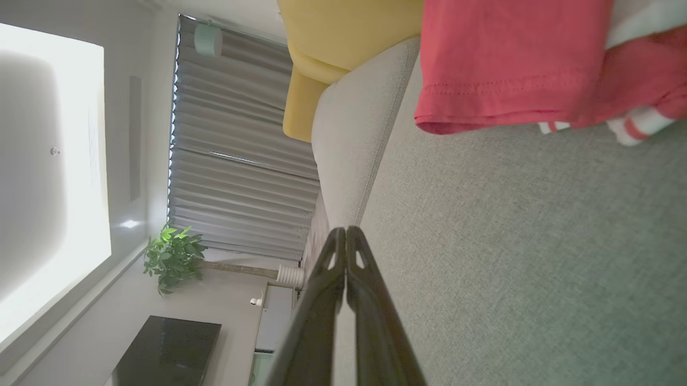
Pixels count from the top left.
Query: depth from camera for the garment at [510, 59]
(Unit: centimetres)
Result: 12.0cm.
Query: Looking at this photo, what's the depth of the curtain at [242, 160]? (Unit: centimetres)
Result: 357.3cm.
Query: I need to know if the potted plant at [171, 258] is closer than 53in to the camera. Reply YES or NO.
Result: NO.
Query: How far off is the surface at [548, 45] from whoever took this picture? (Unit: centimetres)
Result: 10.6cm.
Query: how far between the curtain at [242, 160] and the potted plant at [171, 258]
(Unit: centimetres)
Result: 148.8cm.
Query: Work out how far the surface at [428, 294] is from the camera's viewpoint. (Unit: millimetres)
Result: 204mm.
